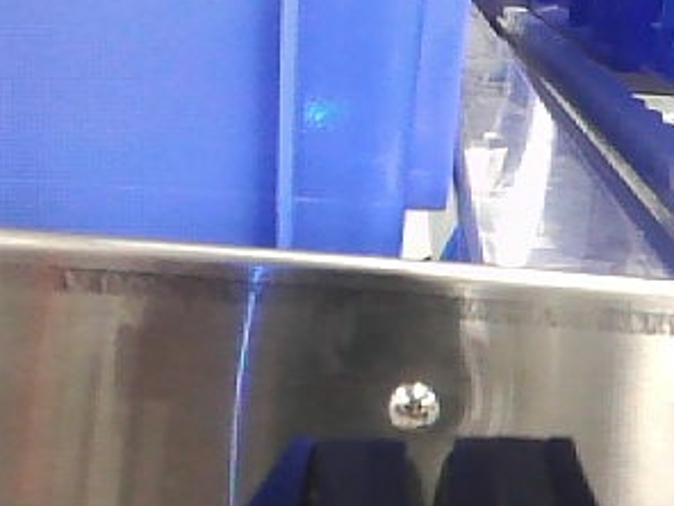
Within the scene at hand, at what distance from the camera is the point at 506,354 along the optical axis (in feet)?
0.735

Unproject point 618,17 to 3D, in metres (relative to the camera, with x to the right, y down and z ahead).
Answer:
(0.167, -0.141, 0.655)

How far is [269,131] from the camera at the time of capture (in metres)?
0.233

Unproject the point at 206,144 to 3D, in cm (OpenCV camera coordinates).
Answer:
(-2.6, -2.2, 22.7)

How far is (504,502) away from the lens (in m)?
0.098

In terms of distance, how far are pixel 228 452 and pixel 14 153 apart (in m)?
0.073

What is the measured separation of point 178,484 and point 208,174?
0.208ft

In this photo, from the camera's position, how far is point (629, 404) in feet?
0.696

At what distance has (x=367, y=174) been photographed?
247 millimetres

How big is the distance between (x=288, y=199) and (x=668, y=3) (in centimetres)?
39.3

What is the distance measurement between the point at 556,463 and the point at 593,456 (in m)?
0.128

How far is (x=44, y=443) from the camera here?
8.97 inches

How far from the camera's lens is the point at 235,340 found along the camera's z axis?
225mm

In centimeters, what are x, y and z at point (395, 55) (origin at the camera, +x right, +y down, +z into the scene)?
(1.2, -4.3, 24.2)

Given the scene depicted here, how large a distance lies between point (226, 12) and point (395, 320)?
0.226ft

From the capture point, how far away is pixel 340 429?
8.91 inches

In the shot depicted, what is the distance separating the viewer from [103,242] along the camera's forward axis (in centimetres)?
20.3

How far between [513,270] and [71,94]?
0.092 m
